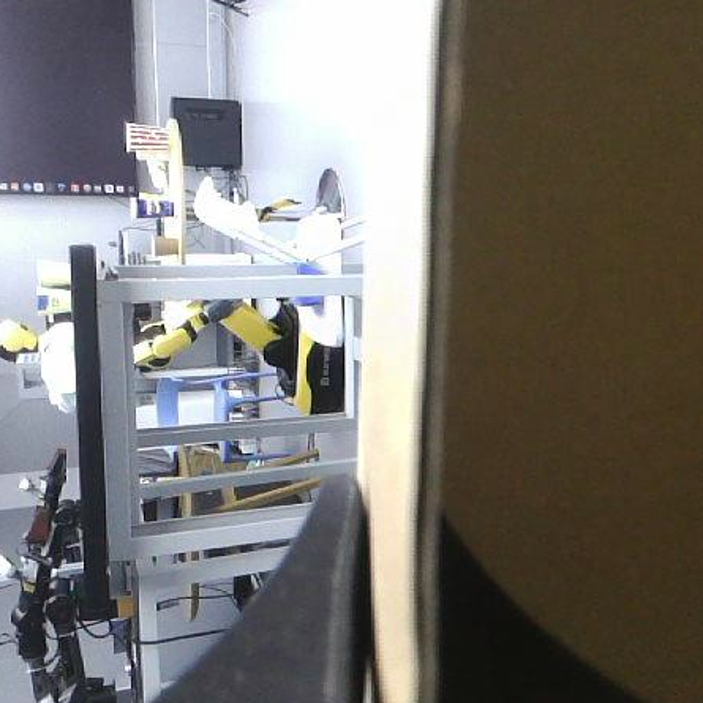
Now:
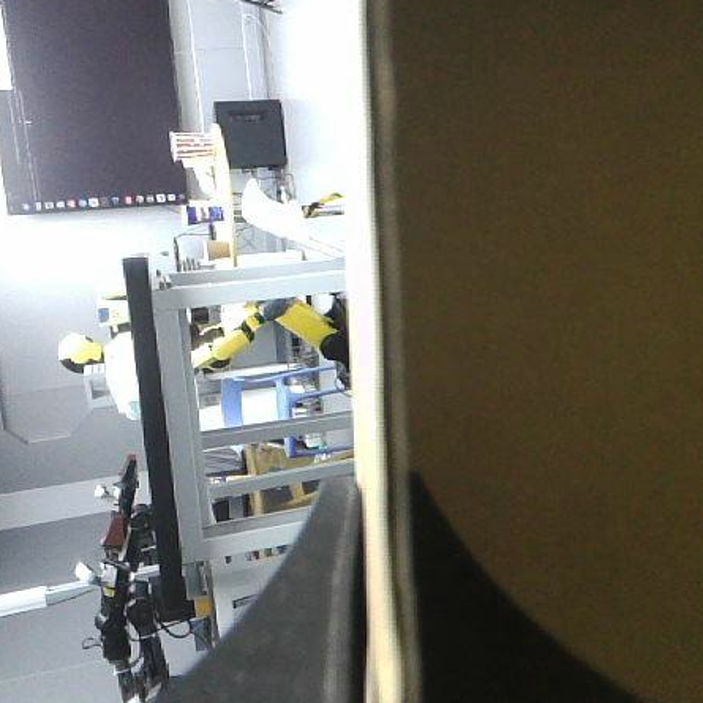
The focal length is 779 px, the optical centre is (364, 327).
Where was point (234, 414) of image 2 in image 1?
[169, 415]
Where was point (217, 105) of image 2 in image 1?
[175, 100]
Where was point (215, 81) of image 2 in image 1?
[174, 76]
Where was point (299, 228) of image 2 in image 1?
[252, 230]
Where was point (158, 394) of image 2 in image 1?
[96, 388]
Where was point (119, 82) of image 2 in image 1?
[75, 68]
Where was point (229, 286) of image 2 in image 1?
[178, 283]
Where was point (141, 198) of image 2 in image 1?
[88, 187]
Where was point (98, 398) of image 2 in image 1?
[30, 389]
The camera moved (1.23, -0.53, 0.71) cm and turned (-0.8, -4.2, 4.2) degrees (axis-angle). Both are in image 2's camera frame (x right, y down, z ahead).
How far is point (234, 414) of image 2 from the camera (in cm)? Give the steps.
Match in image 1: (169, 415)
Lens distortion: small
With the camera's turn undone = (169, 415) rotated by (0.8, 4.2, -4.2) degrees = (235, 414)
Disparity in x = 235 - 234 = 1 px, too small to triangulate
Depth ≈ 445.1 cm
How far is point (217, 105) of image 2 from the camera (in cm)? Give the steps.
Match in image 1: (175, 100)
Lens distortion: small
With the camera's turn undone = (175, 100) rotated by (0.8, 4.2, -4.2) degrees = (218, 104)
Disparity in x = 218 - 217 = 1 px, too small to triangulate
Depth ≈ 583.7 cm
